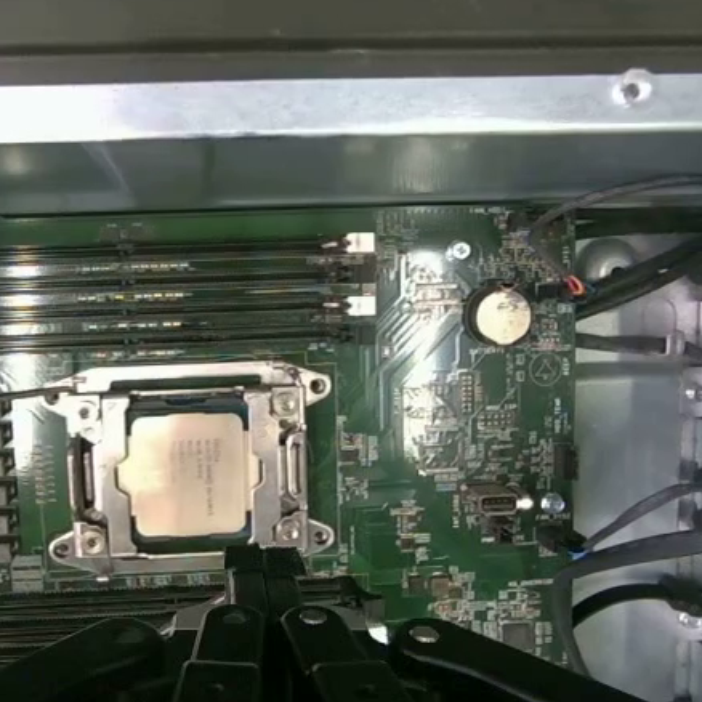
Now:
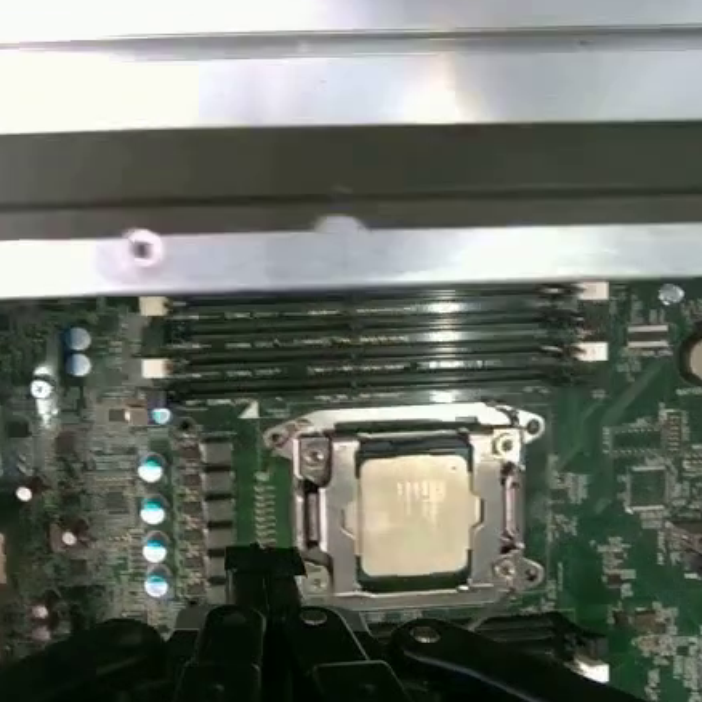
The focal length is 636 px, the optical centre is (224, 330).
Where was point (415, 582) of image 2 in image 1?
[193, 543]
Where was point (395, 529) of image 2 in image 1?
[170, 489]
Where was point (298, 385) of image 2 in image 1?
[73, 342]
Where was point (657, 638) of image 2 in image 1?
[454, 603]
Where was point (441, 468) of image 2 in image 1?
[217, 427]
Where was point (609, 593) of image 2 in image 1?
[404, 557]
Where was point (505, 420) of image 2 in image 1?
[287, 379]
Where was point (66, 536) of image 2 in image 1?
out of view
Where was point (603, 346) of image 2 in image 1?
[371, 300]
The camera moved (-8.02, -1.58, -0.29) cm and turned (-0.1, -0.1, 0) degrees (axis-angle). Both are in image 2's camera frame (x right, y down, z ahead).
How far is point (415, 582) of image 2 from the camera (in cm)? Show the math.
In image 1: (193, 543)
Lens distortion: small
Without the rotation = (193, 543) rotated by (0.1, 0.1, 0) degrees = (194, 542)
Parallax in x = 194 - 415 = -221 px
Pixels from centre = 194 - 224 = -30 px
Depth = (focal length * move right - pixels from centre * move ahead) / parallax = (636 * (-8.02) - (-30) * (-0.29)) / (-221) = (-5100.72 - 8.7) / (-221) = -5109.42 / (-221) = 23.1 cm
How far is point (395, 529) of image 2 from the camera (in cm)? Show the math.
In image 1: (170, 489)
Lens distortion: small
Without the rotation = (170, 489) rotated by (0.1, 0.1, 0) degrees = (171, 488)
Parallax in x = 171 - 395 = -224 px
Pixels from centre = 171 - 224 = -53 px
Depth = (focal length * move right - pixels from centre * move ahead) / parallax = (636 * (-8.02) - (-53) * (-0.29)) / (-224) = (-5100.72 - 15.37) / (-224) = -5116.09 / (-224) = 22.8 cm
